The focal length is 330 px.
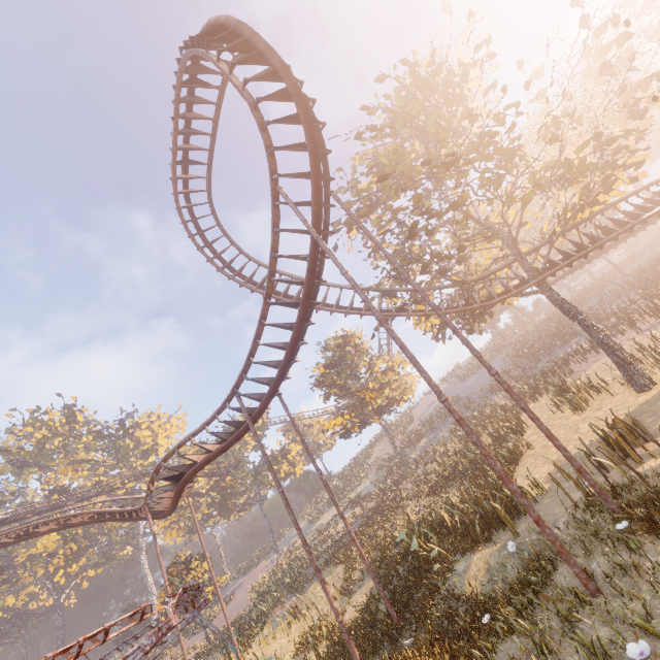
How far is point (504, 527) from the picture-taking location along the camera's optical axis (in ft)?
35.3

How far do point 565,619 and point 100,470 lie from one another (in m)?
62.9

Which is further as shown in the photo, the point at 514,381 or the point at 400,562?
the point at 514,381

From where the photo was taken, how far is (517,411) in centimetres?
2416

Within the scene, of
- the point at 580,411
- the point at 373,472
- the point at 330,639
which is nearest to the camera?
the point at 330,639

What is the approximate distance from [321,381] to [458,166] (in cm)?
2643

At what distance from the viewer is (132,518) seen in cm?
2041

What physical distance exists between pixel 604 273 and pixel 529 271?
152 ft

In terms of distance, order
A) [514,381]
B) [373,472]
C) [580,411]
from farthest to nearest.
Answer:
[373,472] → [514,381] → [580,411]

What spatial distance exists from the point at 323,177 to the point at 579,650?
38.6 feet

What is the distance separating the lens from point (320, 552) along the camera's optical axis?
3075cm

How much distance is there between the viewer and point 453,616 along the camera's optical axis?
30.1 ft

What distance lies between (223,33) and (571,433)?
21614mm

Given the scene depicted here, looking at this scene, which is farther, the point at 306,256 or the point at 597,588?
the point at 306,256

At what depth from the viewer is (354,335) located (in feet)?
115

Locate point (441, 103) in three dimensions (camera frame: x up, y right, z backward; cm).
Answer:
(1204, 595, -1755)

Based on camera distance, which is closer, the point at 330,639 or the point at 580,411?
the point at 330,639

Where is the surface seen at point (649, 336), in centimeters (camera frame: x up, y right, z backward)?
(-38, 1810, -1872)

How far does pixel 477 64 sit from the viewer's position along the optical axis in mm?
19141

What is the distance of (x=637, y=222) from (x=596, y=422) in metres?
10.4

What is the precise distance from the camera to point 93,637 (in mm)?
3805

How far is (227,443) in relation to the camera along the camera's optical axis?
14.3m

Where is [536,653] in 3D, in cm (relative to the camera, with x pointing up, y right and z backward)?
(-502, 321, -513)
